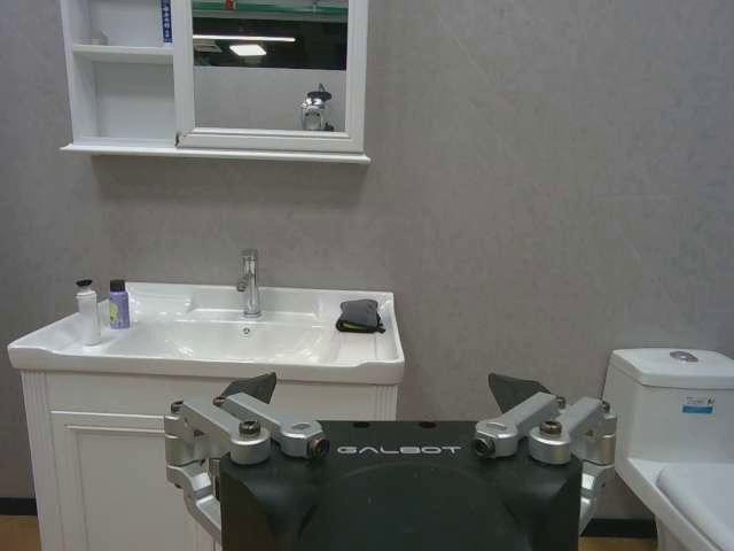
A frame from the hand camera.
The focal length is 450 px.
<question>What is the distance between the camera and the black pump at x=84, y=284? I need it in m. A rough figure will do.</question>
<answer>About 0.97 m.</answer>
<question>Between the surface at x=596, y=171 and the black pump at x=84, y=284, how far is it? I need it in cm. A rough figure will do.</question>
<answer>They're about 132 cm apart.</answer>
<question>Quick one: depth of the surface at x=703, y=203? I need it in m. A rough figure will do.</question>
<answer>The depth is 1.25 m.</answer>
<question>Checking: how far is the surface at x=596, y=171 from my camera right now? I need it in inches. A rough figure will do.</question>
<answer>Roughly 49 in.</answer>
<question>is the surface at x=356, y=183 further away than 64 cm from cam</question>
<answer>Yep.</answer>
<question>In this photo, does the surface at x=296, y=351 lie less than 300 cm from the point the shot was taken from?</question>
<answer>Yep.</answer>
